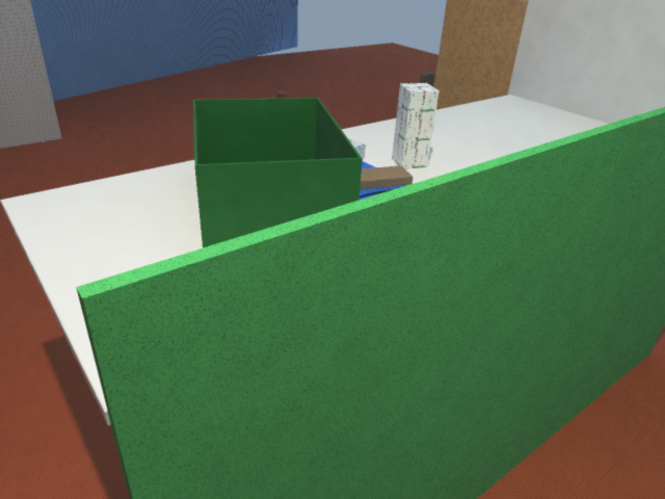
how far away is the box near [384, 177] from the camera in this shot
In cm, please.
125.9
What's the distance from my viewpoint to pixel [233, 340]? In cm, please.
57.4
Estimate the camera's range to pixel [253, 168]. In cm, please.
92.7
